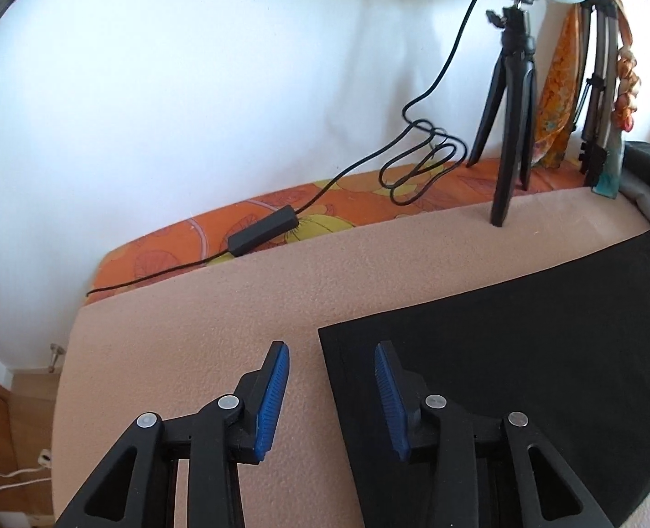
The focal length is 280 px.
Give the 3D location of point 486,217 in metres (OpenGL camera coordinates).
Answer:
(0.158, 0.048, -0.239)

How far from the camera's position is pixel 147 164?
0.851 ft

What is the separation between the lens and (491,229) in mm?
228

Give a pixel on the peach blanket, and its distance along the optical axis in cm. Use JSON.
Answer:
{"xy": [228, 311], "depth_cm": 21.5}

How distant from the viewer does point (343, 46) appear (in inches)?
8.19

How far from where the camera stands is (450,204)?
10.32 inches

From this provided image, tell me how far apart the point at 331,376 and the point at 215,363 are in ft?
0.290

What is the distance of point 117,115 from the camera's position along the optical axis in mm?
205

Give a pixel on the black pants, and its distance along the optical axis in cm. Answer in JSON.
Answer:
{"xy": [543, 365], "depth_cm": 13.4}

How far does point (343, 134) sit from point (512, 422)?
0.295 m

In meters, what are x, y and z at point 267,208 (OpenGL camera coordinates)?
(-0.066, 0.063, -0.308)

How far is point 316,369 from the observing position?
6.76 inches

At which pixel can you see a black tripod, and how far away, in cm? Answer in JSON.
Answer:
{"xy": [511, 111], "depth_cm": 17.4}

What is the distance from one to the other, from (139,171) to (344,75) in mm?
250

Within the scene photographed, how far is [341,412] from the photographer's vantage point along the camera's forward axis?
0.147 metres

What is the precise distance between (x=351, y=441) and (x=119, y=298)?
0.284 metres

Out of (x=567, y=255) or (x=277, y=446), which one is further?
(x=567, y=255)

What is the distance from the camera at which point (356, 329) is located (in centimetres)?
18.3

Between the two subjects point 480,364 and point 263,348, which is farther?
point 263,348
